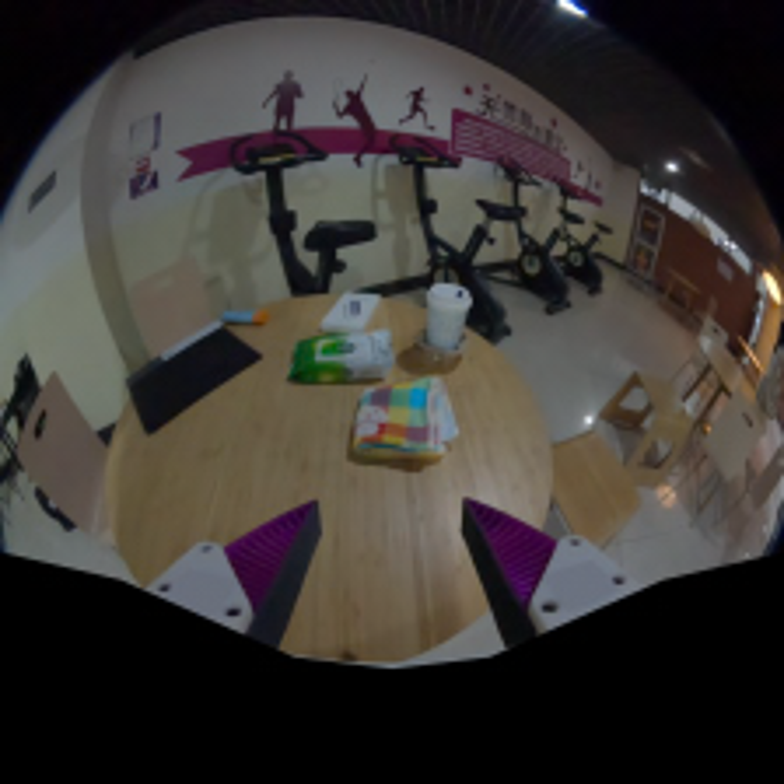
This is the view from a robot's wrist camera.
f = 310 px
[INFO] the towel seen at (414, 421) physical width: 0.152 metres
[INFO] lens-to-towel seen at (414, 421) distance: 0.467 metres
